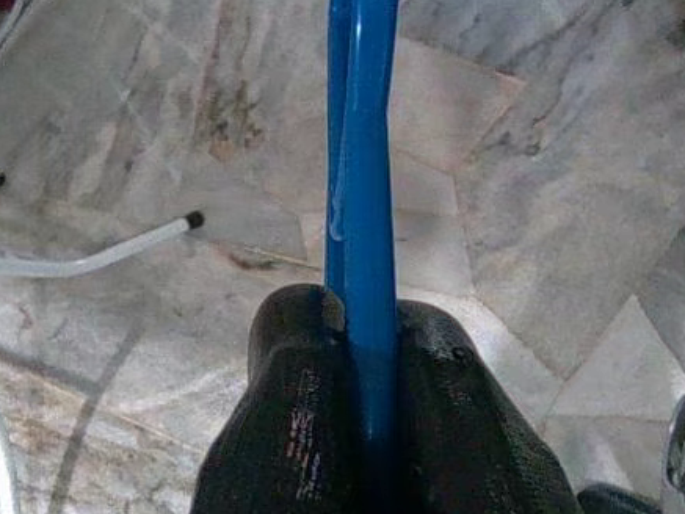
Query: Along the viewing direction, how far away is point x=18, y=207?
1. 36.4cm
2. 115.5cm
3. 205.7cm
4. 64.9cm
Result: 2.
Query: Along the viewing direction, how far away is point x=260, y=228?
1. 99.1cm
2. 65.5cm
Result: 1.
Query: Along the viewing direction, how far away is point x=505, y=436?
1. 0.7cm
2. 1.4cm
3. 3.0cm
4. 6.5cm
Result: 4.
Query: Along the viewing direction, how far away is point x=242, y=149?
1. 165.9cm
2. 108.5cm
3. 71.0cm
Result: 2.
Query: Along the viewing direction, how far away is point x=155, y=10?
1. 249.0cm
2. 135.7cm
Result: 2.
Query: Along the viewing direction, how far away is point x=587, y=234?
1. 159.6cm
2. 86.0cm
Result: 2.
